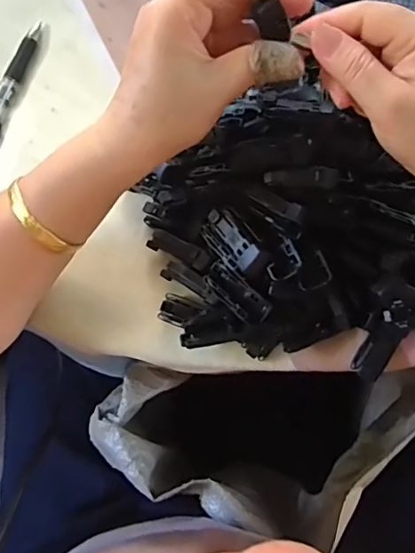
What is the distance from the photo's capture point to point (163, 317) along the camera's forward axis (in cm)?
35.3

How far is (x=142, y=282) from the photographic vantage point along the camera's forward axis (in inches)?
14.50

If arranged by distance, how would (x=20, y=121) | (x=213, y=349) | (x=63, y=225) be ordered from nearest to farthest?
(x=63, y=225), (x=213, y=349), (x=20, y=121)

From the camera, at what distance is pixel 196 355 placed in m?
0.356

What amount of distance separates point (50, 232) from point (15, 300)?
0.053 meters

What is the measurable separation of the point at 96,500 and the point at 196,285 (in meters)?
0.302

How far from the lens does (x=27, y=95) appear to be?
409 mm

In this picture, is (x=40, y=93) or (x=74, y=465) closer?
(x=40, y=93)

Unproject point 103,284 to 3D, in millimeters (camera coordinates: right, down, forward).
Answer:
(-73, 5, 370)

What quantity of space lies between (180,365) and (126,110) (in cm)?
17.8

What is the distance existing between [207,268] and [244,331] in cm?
4.8

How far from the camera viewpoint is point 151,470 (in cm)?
52.7

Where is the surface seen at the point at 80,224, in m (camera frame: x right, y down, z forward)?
(-0.075, -0.031, 0.309)

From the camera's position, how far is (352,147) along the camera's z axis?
1.075ft

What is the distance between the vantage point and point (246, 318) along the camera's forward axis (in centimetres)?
33.2

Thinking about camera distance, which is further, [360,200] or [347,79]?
[360,200]

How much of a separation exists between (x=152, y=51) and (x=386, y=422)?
1.473ft

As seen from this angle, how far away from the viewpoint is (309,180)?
12.07 inches

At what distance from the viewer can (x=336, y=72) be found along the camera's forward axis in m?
0.250

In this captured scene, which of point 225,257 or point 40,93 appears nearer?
point 225,257

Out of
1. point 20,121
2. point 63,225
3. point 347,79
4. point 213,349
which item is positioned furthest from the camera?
point 20,121

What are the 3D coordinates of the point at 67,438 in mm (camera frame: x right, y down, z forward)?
(-143, 165, 546)

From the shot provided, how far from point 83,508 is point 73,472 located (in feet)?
0.115
